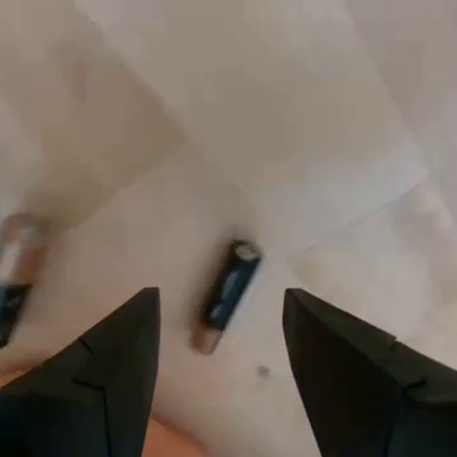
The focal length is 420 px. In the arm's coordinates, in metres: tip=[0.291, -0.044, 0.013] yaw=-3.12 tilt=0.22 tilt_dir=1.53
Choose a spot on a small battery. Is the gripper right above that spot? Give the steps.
Small battery: pixel (226, 295)
Going straight down, the gripper lands at: (222, 258)
Offset right in the image ≈ 0.002 m
Offset up in the image ≈ -0.012 m
Image right, in the arm's axes = (cos(yaw), sin(yaw)) = (cos(-3.12), sin(-3.12)) = (-1.000, -0.022)
Image up, in the arm's axes = (-sin(yaw), cos(yaw)) = (0.022, -1.000)
Move = offset right × image right + offset up × image up = 0.002 × (-1.000, -0.022) + (-0.012) × (0.022, -1.000) = (-0.002, 0.012) m
Goal = tip + move = (0.291, -0.044) + (-0.002, 0.012) = (0.289, -0.032) m
Length of the move = √((-0.002)² + 0.012²) = 0.012 m
Lined up (within 0.02 m)? 0.012 < 0.02, so yes
